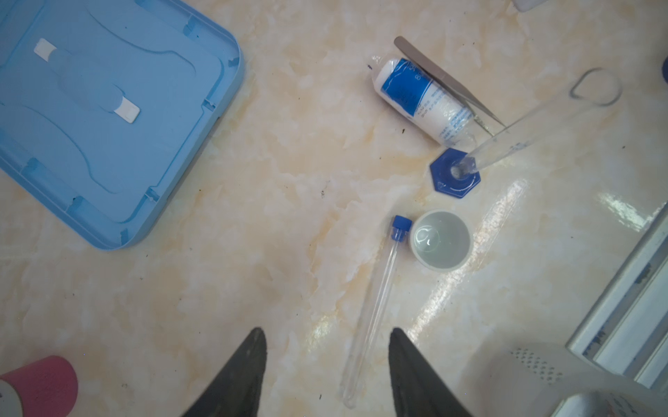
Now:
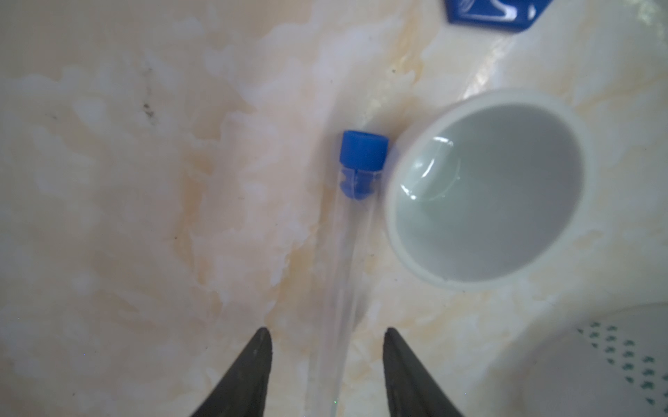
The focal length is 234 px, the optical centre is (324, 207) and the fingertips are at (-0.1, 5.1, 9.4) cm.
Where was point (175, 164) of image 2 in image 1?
[324, 214]
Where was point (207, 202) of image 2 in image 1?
[331, 232]
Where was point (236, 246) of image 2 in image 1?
[336, 255]
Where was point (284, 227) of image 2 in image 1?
[361, 251]
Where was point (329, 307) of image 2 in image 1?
[372, 302]
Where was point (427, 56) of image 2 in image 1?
[427, 199]
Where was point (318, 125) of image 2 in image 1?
[385, 212]
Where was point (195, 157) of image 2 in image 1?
[333, 213]
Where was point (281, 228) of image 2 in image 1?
[359, 251]
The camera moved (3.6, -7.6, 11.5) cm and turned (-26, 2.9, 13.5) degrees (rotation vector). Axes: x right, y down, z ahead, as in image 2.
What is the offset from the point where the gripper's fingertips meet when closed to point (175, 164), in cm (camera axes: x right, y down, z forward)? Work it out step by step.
Match in image 1: (324, 214)
Lens distortion: small
With the camera's turn undone = (324, 214) rotated by (26, -2.9, -13.5) degrees = (300, 104)
Disparity in x = 300 − 175 = 125 px
Pixels from centre = 300 − 324 = -24 px
Depth = (focal length × move right − pixels from centre × move ahead) / disparity = (234 × 3.6 − (-24) × 11.5) / 125 = (842.4 − (-276)) / 125 = 1118.4 / 125 = 8.9 cm
Right of the camera = (x − centre x) × depth / focal length = (175 − 324) × 8.9 / 234 = -5.7 cm
Down from the camera = (y − centre y) × depth / focal length = (164 − 207) × 8.9 / 234 = -1.6 cm
Offset = (right, down, depth) − fingertips = (-5.7, -1.6, 8.9) − (-0.1, 5.1, 9.4) = (-5.6, -6.7, -0.5) cm
Is that point where the fingertips would close? no
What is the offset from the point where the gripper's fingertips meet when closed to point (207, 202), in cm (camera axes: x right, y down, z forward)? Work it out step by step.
Match in image 1: (331, 232)
Lens distortion: small
With the camera's turn undone = (331, 232) rotated by (26, -2.9, -13.5) degrees = (312, 122)
Disparity in x = 312 − 207 = 105 px
Pixels from centre = 312 − 324 = -12 px
Depth = (focal length × move right − pixels from centre × move ahead) / disparity = (234 × 3.6 − (-12) × 11.5) / 105 = (842.4 − (-138)) / 105 = 980.4 / 105 = 9.3 cm
Right of the camera = (x − centre x) × depth / focal length = (207 − 324) × 9.3 / 234 = -4.7 cm
Down from the camera = (y − centre y) × depth / focal length = (202 − 207) × 9.3 / 234 = -0.2 cm
Offset = (right, down, depth) − fingertips = (-4.7, -0.2, 9.3) − (-0.1, 5.1, 9.4) = (-4.6, -5.3, -0.1) cm
Is that point where the fingertips would close? no
